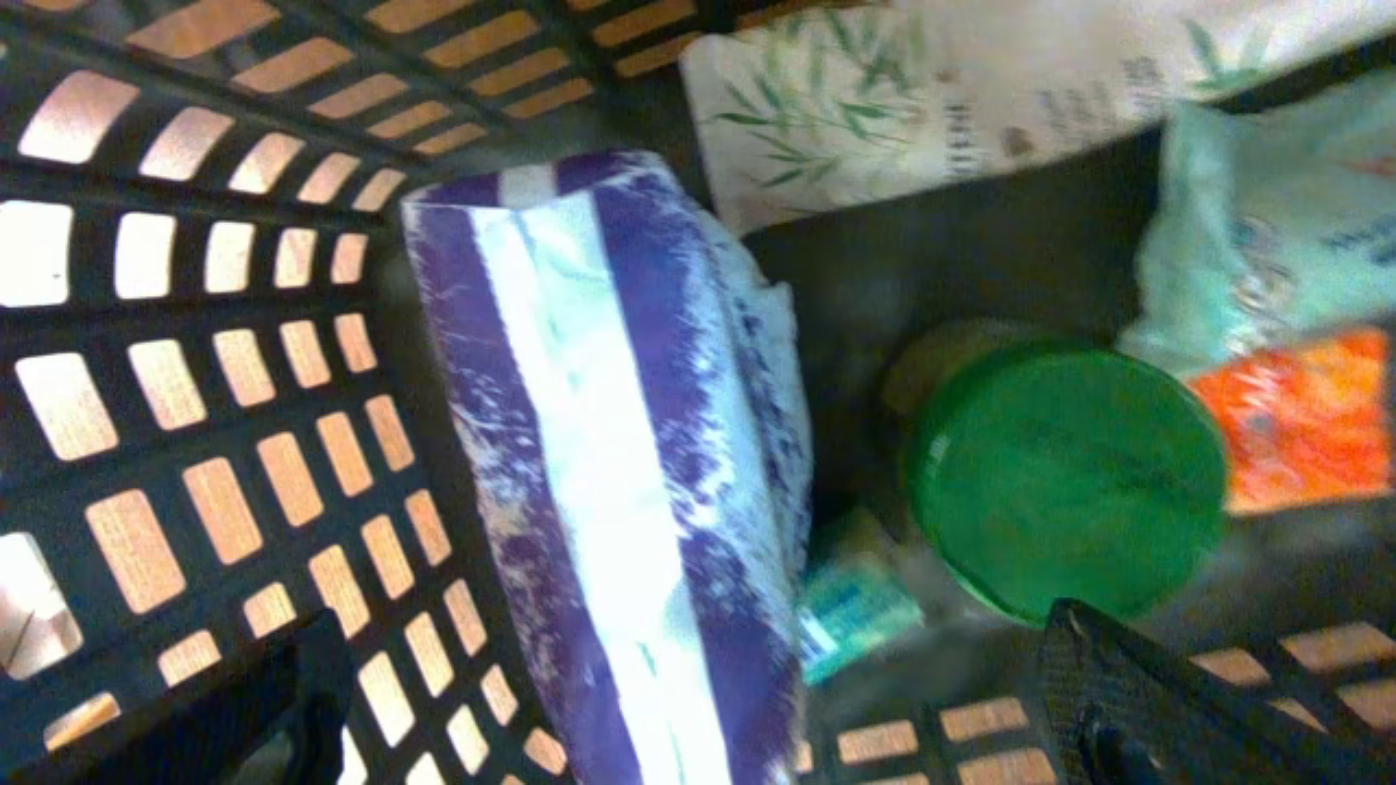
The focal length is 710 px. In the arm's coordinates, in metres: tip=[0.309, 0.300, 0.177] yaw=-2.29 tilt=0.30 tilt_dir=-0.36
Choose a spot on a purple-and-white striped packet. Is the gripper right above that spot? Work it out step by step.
Purple-and-white striped packet: pixel (622, 480)
Spot straight below the gripper: (718, 535)
Error right in the image ≈ -0.017 m
Error up in the image ≈ 0.010 m
Image right, in the arm's axes = (cos(yaw), sin(yaw)) = (cos(-2.29), sin(-2.29)) = (-0.659, -0.752)
Image up, in the arm's axes = (-sin(yaw), cos(yaw)) = (0.752, -0.659)
Move = error right × image right + error up × image up = -0.017 × (-0.659, -0.752) + 0.010 × (0.752, -0.659) = (0.019, 0.006) m
Target = tip + move = (0.309, 0.300) + (0.019, 0.006) = (0.328, 0.306) m
Distance to move = √(0.019² + 0.006²) = 0.01992 m
Lined up (within 0.02 m)? 0.01992 < 0.02, so yes
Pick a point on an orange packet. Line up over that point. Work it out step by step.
Orange packet: pixel (1307, 415)
Spot straight below the gripper: (718, 535)
Error right in the image ≈ 0.165 m
Error up in the image ≈ 0.009 m
Image right, in the arm's axes = (cos(yaw), sin(yaw)) = (cos(-2.29), sin(-2.29)) = (-0.659, -0.752)
Image up, in the arm's axes = (-sin(yaw), cos(yaw)) = (0.752, -0.659)
Move = error right × image right + error up × image up = 0.165 × (-0.659, -0.752) + 0.009 × (0.752, -0.659) = (-0.102, -0.130) m
Target = tip + move = (0.309, 0.300) + (-0.102, -0.130) = (0.207, 0.170) m
Distance to move = √((-0.102)² + (-0.130)²) = 0.165 m
Lined up before moving (within 0.02 m)? 0.165 ≥ 0.02, so no
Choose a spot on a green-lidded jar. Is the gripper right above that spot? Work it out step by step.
Green-lidded jar: pixel (1067, 485)
Spot straight below the gripper: (718, 535)
Error right in the image ≈ 0.077 m
Error up in the image ≈ 0.002 m
Image right, in the arm's axes = (cos(yaw), sin(yaw)) = (cos(-2.29), sin(-2.29)) = (-0.659, -0.752)
Image up, in the arm's axes = (-sin(yaw), cos(yaw)) = (0.752, -0.659)
Move = error right × image right + error up × image up = 0.077 × (-0.659, -0.752) + 0.002 × (0.752, -0.659) = (-0.049, -0.059) m
Target = tip + move = (0.309, 0.300) + (-0.049, -0.059) = (0.260, 0.241) m
Distance to move = √((-0.049)² + (-0.059)²) = 0.077 m
Lined up (within 0.02 m)? 0.077 ≥ 0.02, so no
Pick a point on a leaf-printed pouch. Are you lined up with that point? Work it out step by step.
Leaf-printed pouch: pixel (960, 99)
Spot straight below the gripper: (718, 535)
Error right in the image ≈ 0.057 m
Error up in the image ≈ 0.093 m
Image right, in the arm's axes = (cos(yaw), sin(yaw)) = (cos(-2.29), sin(-2.29)) = (-0.659, -0.752)
Image up, in the arm's axes = (-sin(yaw), cos(yaw)) = (0.752, -0.659)
Move = error right × image right + error up × image up = 0.057 × (-0.659, -0.752) + 0.093 × (0.752, -0.659) = (0.032, -0.104) m
Target = tip + move = (0.309, 0.300) + (0.032, -0.104) = (0.341, 0.196) m
Distance to move = √(0.032² + (-0.104)²) = 0.109 m
Lined up (within 0.02 m)? 0.109 ≥ 0.02, so no
